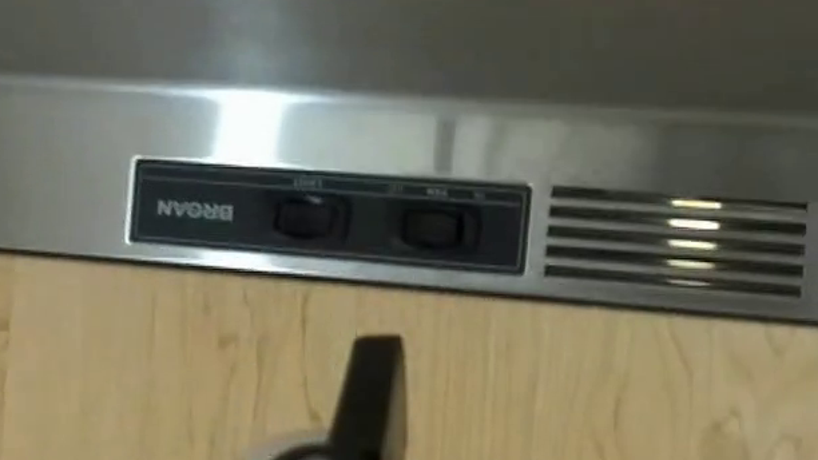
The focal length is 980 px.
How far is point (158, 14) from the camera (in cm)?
30.5
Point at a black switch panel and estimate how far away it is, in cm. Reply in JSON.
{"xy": [374, 221], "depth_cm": 33.4}
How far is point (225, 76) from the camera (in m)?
0.337
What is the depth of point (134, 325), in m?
0.355
